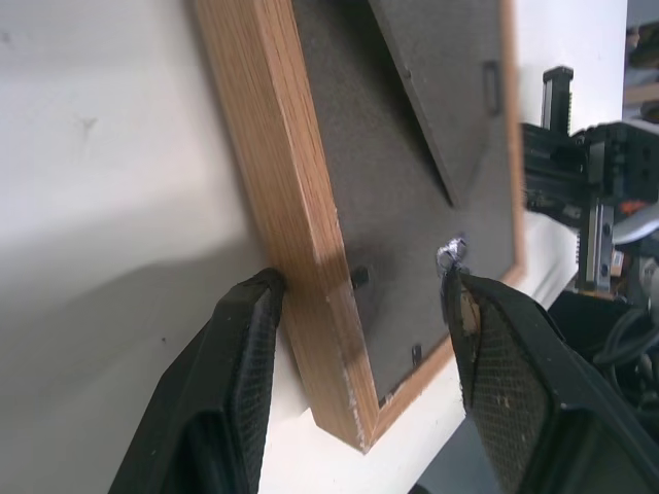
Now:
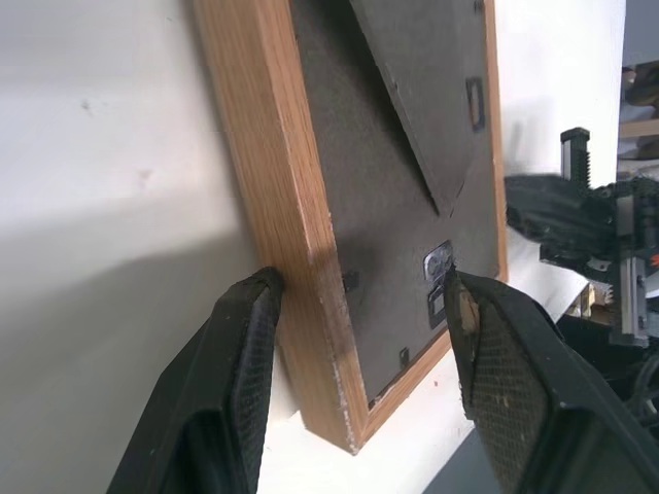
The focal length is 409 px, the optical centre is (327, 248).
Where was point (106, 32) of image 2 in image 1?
out of view
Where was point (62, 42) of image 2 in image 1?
out of view
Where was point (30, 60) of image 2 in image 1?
out of view
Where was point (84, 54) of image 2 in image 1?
out of view
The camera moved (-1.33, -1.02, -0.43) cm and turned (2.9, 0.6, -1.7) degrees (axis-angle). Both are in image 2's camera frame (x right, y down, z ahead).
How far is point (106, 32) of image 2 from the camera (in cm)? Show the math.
Match in image 1: out of view, so can't triangulate
Depth by eye ≈ 8.0 cm
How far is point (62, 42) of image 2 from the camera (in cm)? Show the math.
Match in image 1: out of view, so can't triangulate
Depth by eye ≈ 7.5 cm
